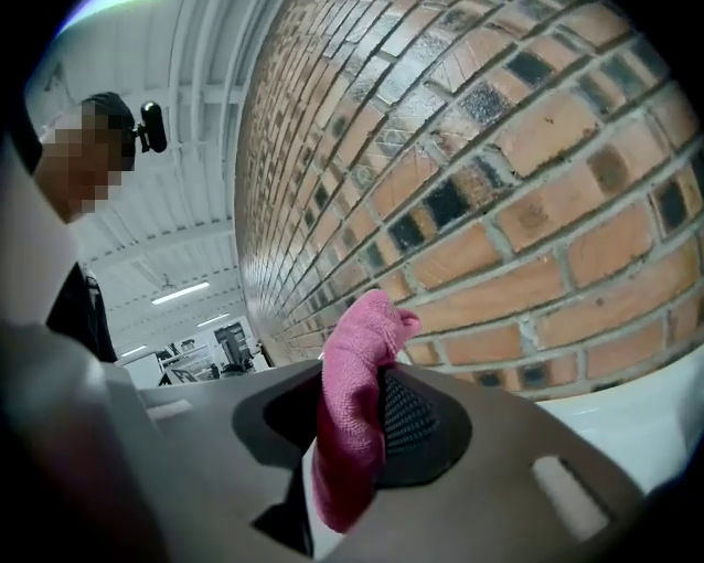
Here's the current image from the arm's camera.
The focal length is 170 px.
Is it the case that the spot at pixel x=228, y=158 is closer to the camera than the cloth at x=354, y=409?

no

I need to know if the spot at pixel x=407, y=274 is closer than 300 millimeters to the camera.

yes

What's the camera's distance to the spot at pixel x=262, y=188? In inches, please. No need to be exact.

24 inches

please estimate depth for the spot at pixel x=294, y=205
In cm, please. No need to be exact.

43 centimeters

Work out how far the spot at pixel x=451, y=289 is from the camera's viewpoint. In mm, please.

194 millimeters

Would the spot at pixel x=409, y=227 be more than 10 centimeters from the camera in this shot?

yes

